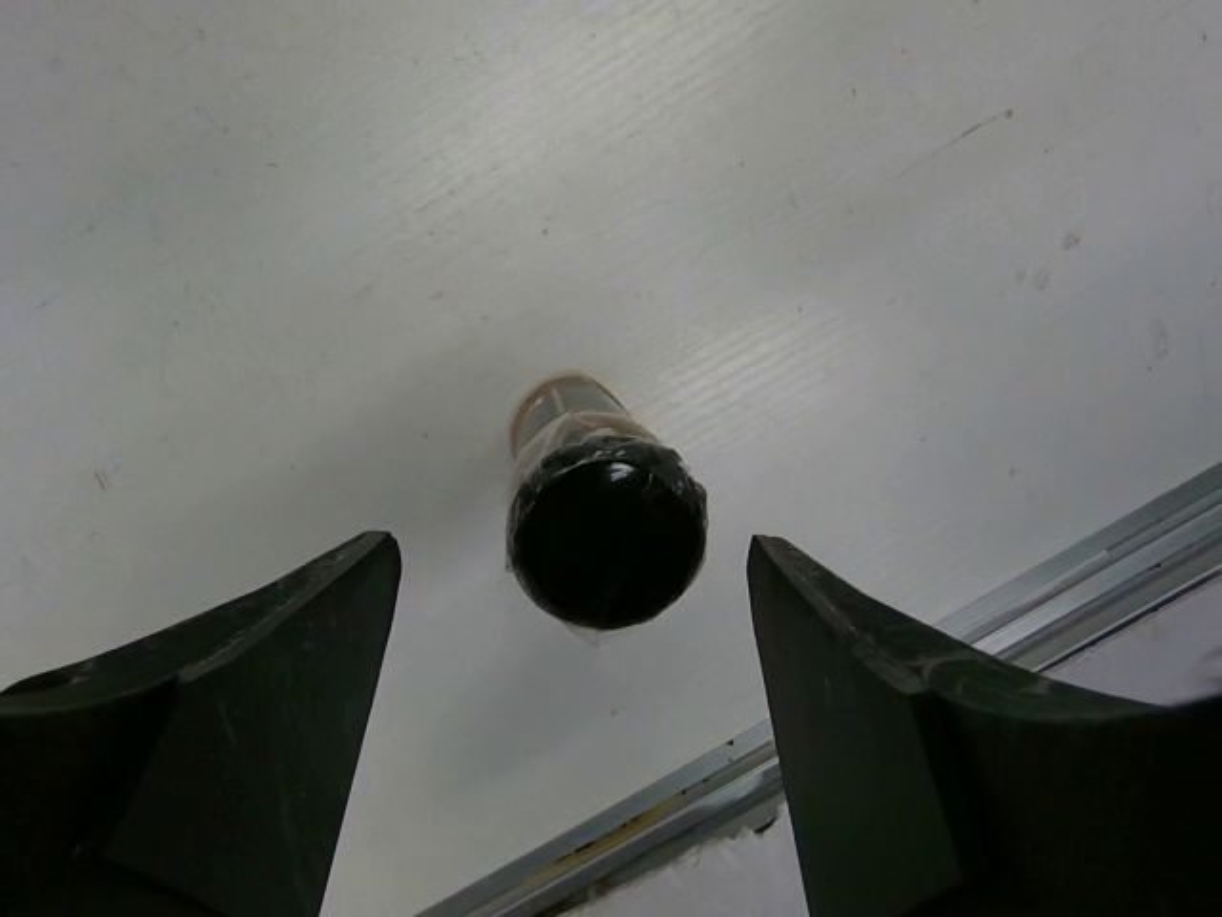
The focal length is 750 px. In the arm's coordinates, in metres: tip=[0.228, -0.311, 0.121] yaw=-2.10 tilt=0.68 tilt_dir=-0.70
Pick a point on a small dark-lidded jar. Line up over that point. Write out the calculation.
Small dark-lidded jar: pixel (608, 532)
Spot straight below the gripper: (569, 550)
Offset right in the image ~ 0.007 m
Offset up in the image ~ 0.003 m
Image right, in the arm's axes = (cos(yaw), sin(yaw)) = (cos(-2.10), sin(-2.10)) = (-0.505, -0.863)
Image up, in the arm's axes = (-sin(yaw), cos(yaw)) = (0.863, -0.505)
Move = offset right * image right + offset up * image up = 0.007 * (-0.505, -0.863) + 0.003 * (0.863, -0.505) = (-0.001, -0.008) m
Goal = tip + move = (0.228, -0.311) + (-0.001, -0.008) = (0.227, -0.319) m
Length of the move = sqrt((-0.001)**2 + (-0.008)**2) = 0.008 m
Lined up before moving (within 0.02 m)? 0.008 < 0.02, so yes
